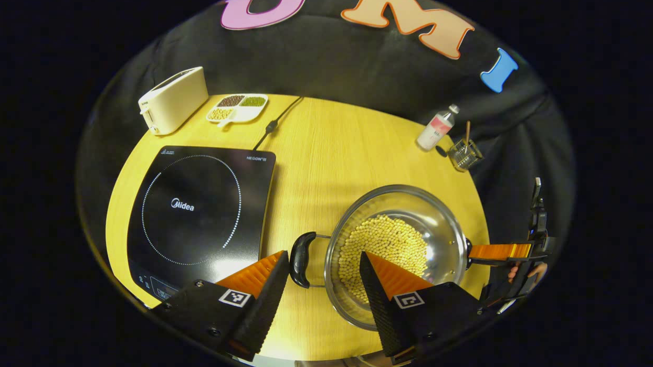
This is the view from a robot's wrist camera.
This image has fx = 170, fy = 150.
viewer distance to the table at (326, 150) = 0.355 m
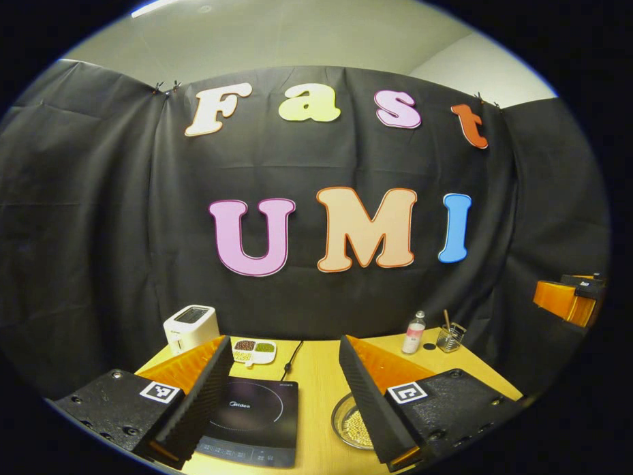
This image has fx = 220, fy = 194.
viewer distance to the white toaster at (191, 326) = 0.511 m
